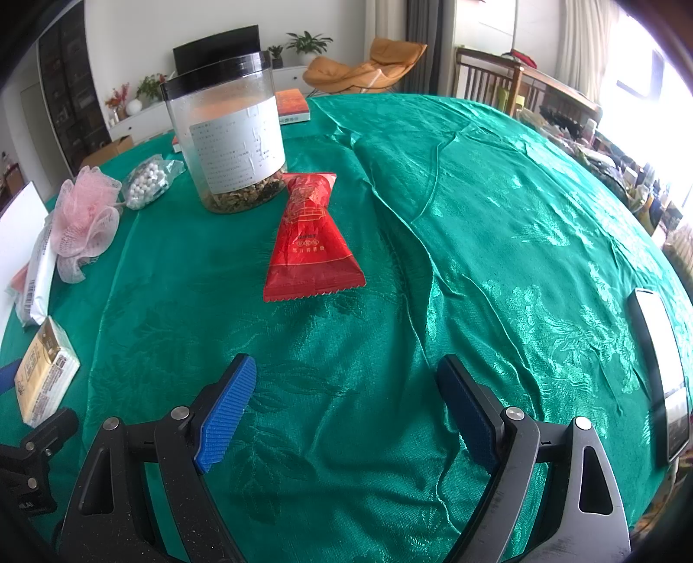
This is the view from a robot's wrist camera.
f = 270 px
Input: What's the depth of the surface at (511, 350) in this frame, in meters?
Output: ~0.111 m
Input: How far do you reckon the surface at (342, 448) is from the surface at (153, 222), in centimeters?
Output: ~22.4 cm
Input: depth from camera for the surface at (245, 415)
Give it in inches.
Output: ~3.9 in
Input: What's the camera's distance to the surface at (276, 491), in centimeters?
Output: ~7.9 cm
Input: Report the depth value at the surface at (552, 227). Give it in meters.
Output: ~0.174 m
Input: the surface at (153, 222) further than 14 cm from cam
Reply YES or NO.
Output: YES
